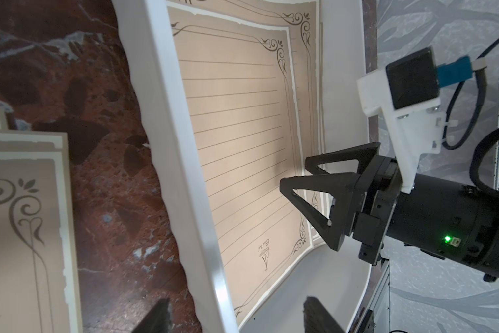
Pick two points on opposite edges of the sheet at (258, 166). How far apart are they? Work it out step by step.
Physical size ≈ 25.4 cm
Endpoints: (227, 16), (281, 277)
Size in the image = √((281 - 227)² + (277 - 16)²) = 267 px
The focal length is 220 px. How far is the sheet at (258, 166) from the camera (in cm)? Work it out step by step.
Distance = focal length · physical size / size in the image = 220 · 25.4 / 267 = 20.9 cm
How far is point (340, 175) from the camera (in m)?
0.187
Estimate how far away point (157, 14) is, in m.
0.078
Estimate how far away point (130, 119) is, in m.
0.141
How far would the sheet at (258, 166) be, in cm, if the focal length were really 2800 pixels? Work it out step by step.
Distance = focal length · physical size / size in the image = 2800 · 25.4 / 267 = 266.4 cm
